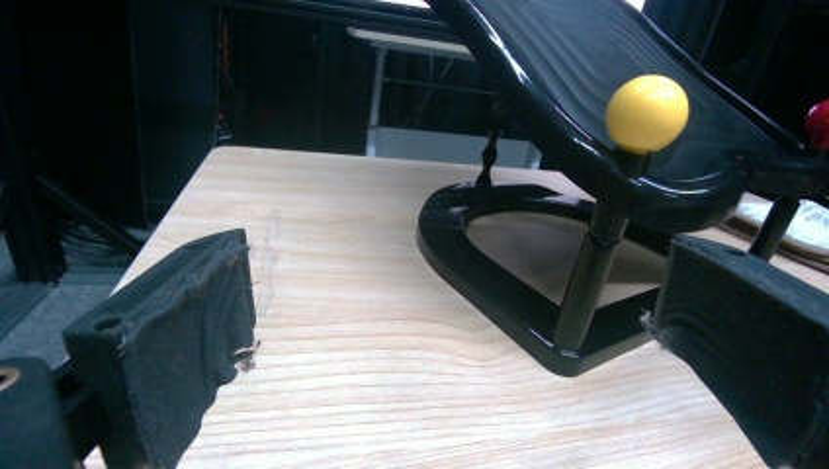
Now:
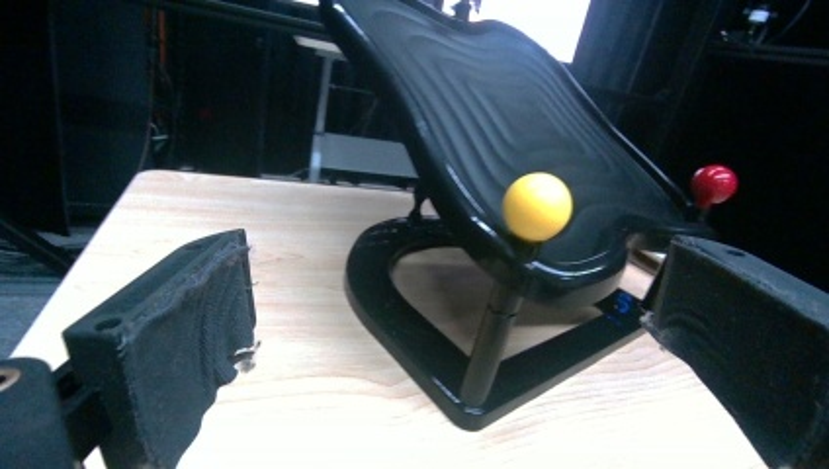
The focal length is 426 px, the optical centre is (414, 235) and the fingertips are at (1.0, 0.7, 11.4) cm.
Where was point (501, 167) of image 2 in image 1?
[590, 97]
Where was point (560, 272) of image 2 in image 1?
[670, 190]
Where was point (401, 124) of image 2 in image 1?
[479, 50]
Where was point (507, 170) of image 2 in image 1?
[596, 101]
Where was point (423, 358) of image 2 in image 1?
[509, 305]
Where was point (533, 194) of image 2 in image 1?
[642, 97]
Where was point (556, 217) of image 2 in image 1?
[669, 121]
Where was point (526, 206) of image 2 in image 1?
[635, 110]
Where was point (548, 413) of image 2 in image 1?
[649, 364]
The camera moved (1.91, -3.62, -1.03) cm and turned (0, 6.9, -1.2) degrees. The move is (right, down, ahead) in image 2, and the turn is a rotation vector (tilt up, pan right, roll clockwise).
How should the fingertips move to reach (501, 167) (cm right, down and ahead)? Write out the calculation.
In image 1: (590, 97)
Lens distortion: small
With the camera's turn undone = (590, 97) rotated by (0, -6.9, 1.2) degrees = (535, 106)
Parallax in y = 106 - 167 = -61 px
Pixels from centre = 106 - 235 = -129 px
Depth = (focal length * move down - pixels from centre * move ahead) / parallax = (426 * (-3.62) - (-129) * (-1.03)) / (-61) = (-1542.12 - 132.87) / (-61) = -1674.99 / (-61) = 27.5 cm
Right of the camera = (x - centre x) * depth / focal length = (501 - 414) * 27.5 / 426 = 5.6 cm
Down from the camera = (y - centre y) * depth / focal length = (167 - 235) * 27.5 / 426 = -4.4 cm
Offset = (right, down, depth) - fingertips = (5.6, -4.4, 27.5) - (1.0, 0.7, 11.4) = (4.6, -5.1, 16.1) cm
If I closed now, would that point be between the fingertips? no
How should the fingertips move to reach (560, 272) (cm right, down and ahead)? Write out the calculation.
In image 1: (670, 190)
Lens distortion: small
With the camera's turn undone = (670, 190) rotated by (0, -6.9, 1.2) degrees = (605, 197)
Parallax in y = 197 - 272 = -75 px
Pixels from centre = 197 - 235 = -38 px
Depth = (focal length * move down - pixels from centre * move ahead) / parallax = (426 * (-3.62) - (-38) * (-1.03)) / (-75) = (-1542.12 - 39.14) / (-75) = -1581.26 / (-75) = 21.1 cm
Right of the camera = (x - centre x) * depth / focal length = (560 - 414) * 21.1 / 426 = 7.2 cm
Down from the camera = (y - centre y) * depth / focal length = (272 - 235) * 21.1 / 426 = 1.8 cm
Offset = (right, down, depth) - fingertips = (7.2, 1.8, 21.1) - (1.0, 0.7, 11.4) = (6.2, 1.1, 9.7) cm
If I closed now, would that point be between the fingertips? no
